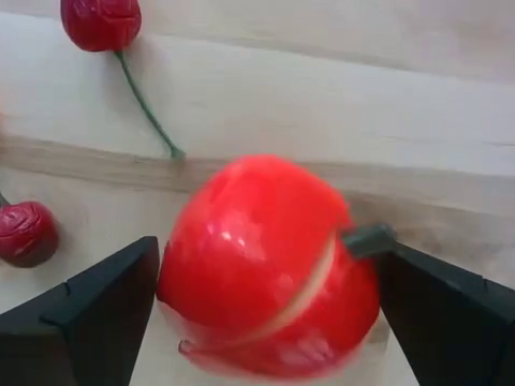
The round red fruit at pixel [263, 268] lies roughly 29 mm from the fingertips.
